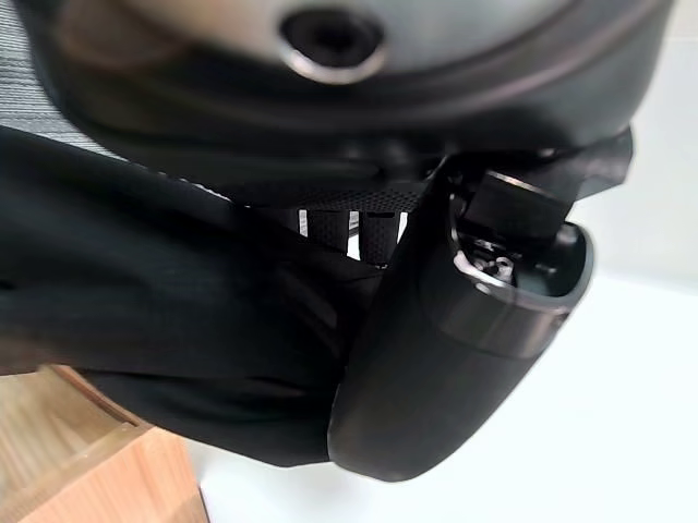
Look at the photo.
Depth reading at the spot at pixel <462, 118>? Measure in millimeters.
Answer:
53 mm.
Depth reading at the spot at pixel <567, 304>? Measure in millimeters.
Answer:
67 mm.
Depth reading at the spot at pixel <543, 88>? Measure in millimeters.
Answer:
49 mm.
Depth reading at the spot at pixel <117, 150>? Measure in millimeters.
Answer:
63 mm.
